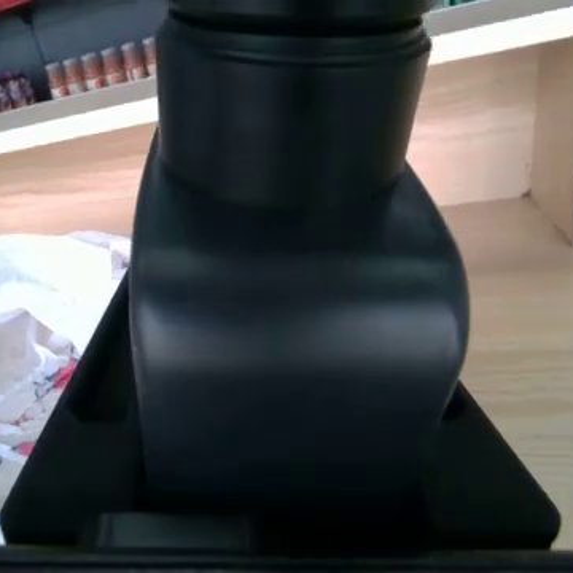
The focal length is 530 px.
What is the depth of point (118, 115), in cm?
42.9
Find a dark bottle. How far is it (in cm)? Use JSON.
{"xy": [300, 284], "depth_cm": 5.6}
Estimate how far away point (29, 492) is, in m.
0.070
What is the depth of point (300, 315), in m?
0.056
